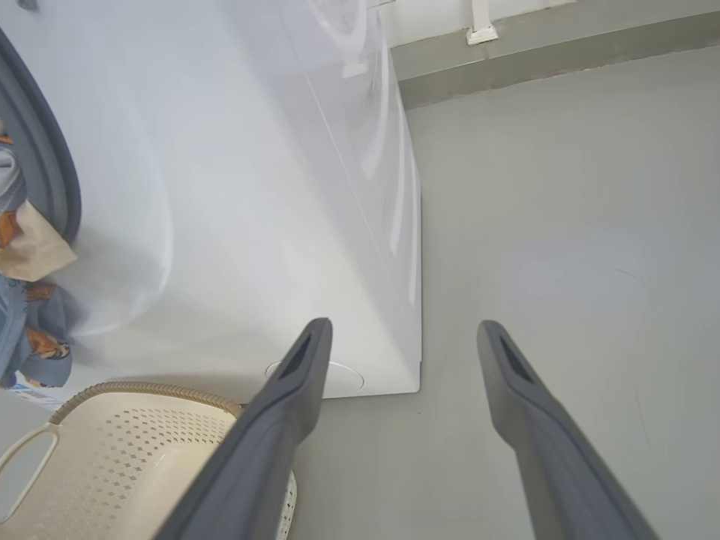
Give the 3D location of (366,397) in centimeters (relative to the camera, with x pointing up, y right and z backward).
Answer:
(-16.8, 1.0, -49.7)

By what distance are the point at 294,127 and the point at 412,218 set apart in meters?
0.367

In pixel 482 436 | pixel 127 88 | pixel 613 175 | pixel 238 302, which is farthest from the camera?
pixel 613 175

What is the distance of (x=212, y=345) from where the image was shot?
394 mm

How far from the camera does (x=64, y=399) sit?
1.798 ft

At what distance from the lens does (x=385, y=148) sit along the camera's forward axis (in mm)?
451

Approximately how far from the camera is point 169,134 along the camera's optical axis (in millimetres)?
218

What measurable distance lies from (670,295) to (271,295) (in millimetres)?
478

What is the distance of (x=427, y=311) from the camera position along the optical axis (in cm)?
54.7

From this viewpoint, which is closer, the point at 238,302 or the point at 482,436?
the point at 238,302

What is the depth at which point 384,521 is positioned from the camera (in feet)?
1.298

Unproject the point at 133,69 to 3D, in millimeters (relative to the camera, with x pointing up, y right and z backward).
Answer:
(100, -112, -193)

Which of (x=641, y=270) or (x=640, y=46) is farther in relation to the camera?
(x=640, y=46)

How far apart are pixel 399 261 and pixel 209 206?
24.1cm

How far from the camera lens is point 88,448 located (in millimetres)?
470

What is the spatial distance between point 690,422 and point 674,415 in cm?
1.5

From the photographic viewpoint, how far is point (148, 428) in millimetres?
510

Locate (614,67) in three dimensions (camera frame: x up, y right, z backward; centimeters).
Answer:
(46.0, 57.7, -78.9)

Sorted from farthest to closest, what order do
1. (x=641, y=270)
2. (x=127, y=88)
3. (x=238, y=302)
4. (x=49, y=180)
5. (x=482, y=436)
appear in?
(x=641, y=270)
(x=482, y=436)
(x=238, y=302)
(x=49, y=180)
(x=127, y=88)

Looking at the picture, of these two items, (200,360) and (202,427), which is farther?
(202,427)

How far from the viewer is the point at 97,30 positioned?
7.15 inches

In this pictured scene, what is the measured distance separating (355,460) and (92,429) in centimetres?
32.0

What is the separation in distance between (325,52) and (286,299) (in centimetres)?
19.6
